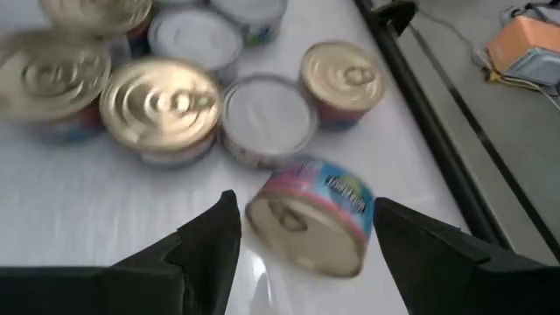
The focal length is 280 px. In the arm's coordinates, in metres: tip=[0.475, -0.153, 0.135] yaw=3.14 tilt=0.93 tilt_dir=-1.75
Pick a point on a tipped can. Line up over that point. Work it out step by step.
Tipped can: pixel (312, 213)
Spot straight below the gripper: (258, 267)
Gap right in the picture ~ 0.018 m
Gap up in the picture ~ 0.017 m
Picture right, in the arm's axes = (cos(yaw), sin(yaw)) = (cos(3.14), sin(3.14)) = (-1.000, 0.002)
Picture up, in the arm's axes = (-sin(yaw), cos(yaw)) = (-0.002, -1.000)
Move = gap right * picture right + gap up * picture up = 0.018 * (-1.000, 0.002) + 0.017 * (-0.002, -1.000) = (-0.018, -0.017) m
Target = tip + move = (0.475, -0.153) + (-0.018, -0.017) = (0.457, -0.170) m
Distance to move = sqrt((-0.018)**2 + (-0.017)**2) = 0.025 m
Lined up already (within 0.02 m)? 0.025 >= 0.02, so no
